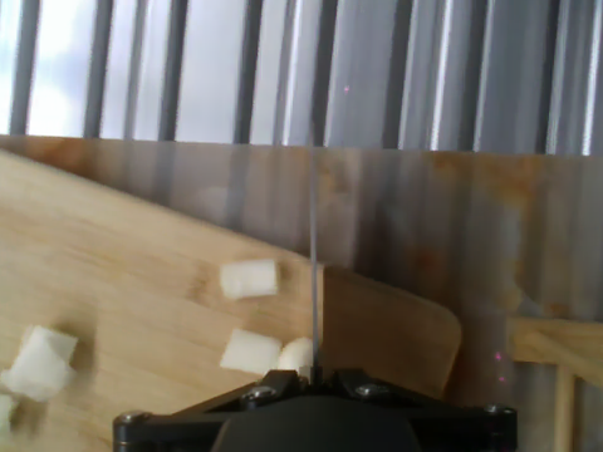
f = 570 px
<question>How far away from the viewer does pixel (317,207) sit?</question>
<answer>30.1 cm</answer>
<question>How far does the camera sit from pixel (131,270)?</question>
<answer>28.8 cm</answer>
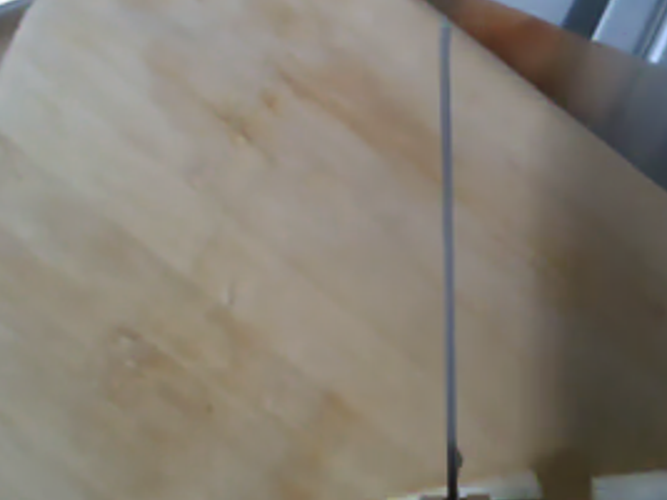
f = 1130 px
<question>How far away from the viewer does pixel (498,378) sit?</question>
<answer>30.4 cm</answer>
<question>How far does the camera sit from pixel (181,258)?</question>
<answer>31.3 cm</answer>
